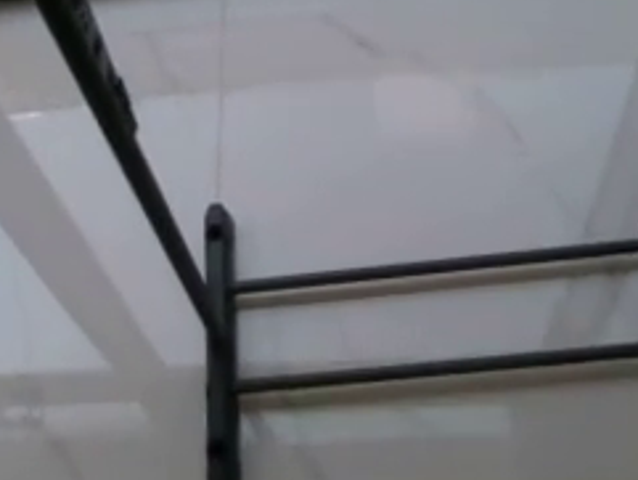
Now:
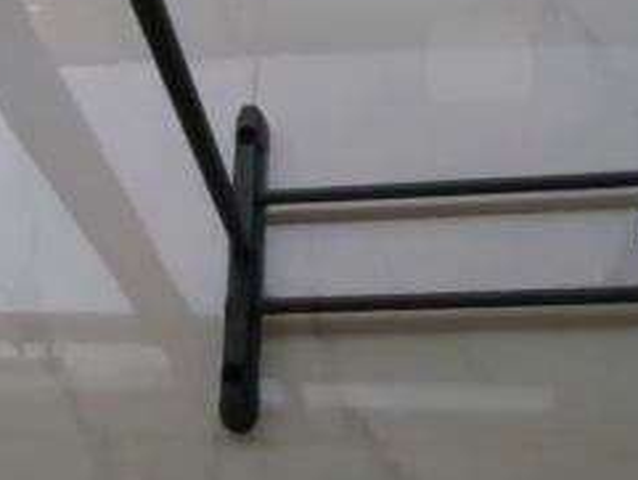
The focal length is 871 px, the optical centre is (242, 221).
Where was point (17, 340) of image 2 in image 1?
[20, 429]
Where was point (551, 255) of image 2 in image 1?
[485, 329]
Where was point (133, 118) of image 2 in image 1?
[111, 218]
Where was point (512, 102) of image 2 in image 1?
[445, 191]
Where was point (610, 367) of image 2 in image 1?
[539, 426]
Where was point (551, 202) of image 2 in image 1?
[483, 280]
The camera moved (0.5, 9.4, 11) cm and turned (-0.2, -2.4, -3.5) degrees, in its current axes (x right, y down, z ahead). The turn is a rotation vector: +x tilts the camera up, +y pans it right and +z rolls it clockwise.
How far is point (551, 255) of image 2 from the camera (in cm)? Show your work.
Same point in image 1: (485, 329)
Lens distortion: small
Corrected for the turn = (485, 329) rotated by (0.2, 2.4, 3.5) degrees = (518, 343)
Disparity in y = 343 − 255 = 88 px
Pixels from centre = 343 − 221 = 122 px
Depth = (focal length × move down − pixels from centre × move ahead) ÷ disparity = (871 × 9.4 − 122 × 11) ÷ 88 = (8187.4 − 1342) ÷ 88 = 6845.4 ÷ 88 = 77.8 cm
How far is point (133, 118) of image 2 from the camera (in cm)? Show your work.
Same point in image 1: (111, 218)
Lens distortion: small
Corrected for the turn = (111, 218) rotated by (0.2, 2.4, 3.5) degrees = (149, 208)
Disparity in y = 208 − 118 = 90 px
Pixels from centre = 208 − 221 = -13 px
Depth = (focal length × move down − pixels from centre × move ahead) ÷ disparity = (871 × 9.4 − (-13) × 11) ÷ 90 = (8187.4 − (-143)) ÷ 90 = 8330.4 ÷ 90 = 92.6 cm
